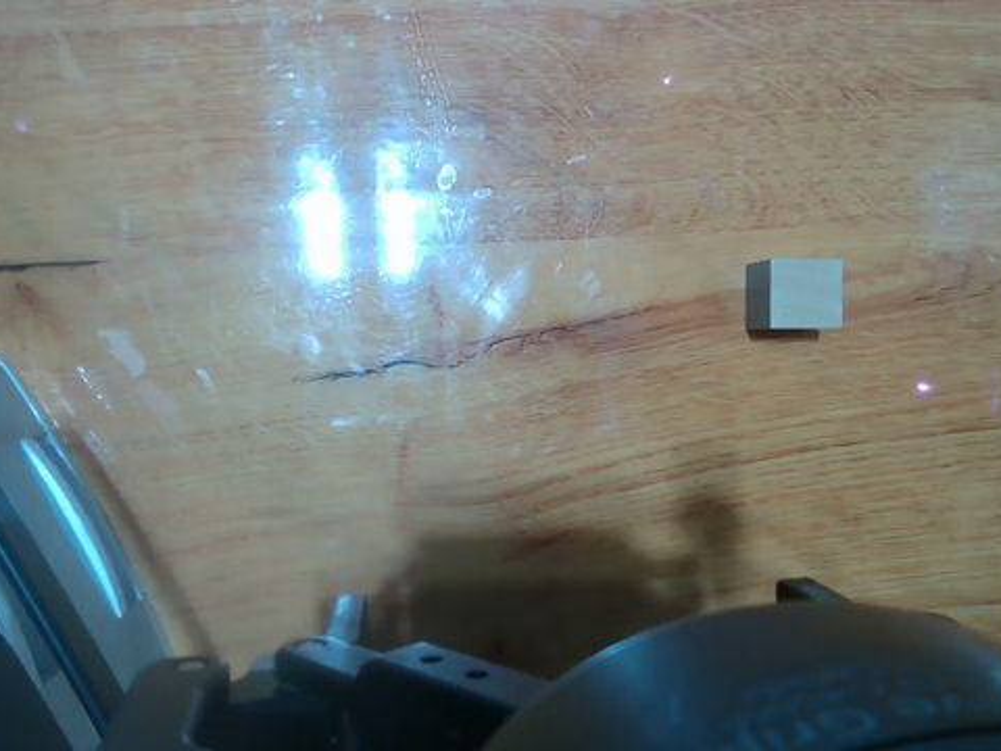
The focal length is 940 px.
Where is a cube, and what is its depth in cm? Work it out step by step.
Location: (793, 297)
Endpoints: (795, 259), (795, 330)
Size in the image = 330 - 259 = 71 px
Real size ~ 3.0 cm
Depth = focal length * real size / size in the image = 940 * 3.0 / 71 = 39.7 cm
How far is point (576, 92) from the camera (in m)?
0.423
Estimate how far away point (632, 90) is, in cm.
42.2
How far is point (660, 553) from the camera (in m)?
0.430
